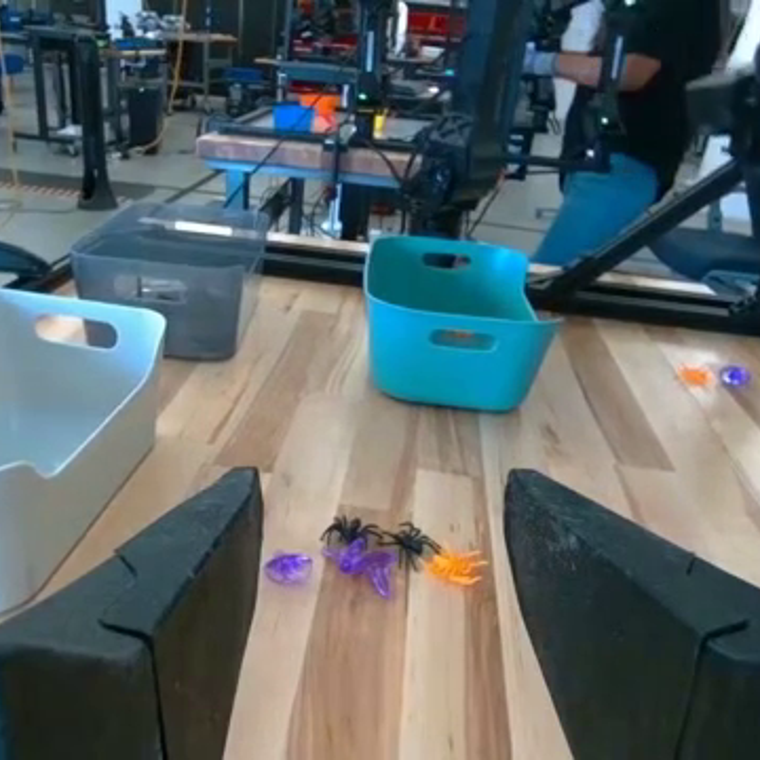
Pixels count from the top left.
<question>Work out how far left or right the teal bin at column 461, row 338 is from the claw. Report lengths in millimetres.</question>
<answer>Close to 89 millimetres to the right.</answer>
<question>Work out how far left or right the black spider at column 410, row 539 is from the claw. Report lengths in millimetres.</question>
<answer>Close to 34 millimetres to the right.</answer>
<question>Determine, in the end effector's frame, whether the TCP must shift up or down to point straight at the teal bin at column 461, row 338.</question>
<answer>Go down.</answer>
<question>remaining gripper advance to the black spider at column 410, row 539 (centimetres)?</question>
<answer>22.6 centimetres in the pointing direction.</answer>
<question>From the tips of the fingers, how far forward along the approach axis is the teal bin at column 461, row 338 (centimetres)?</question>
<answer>40.5 centimetres.</answer>
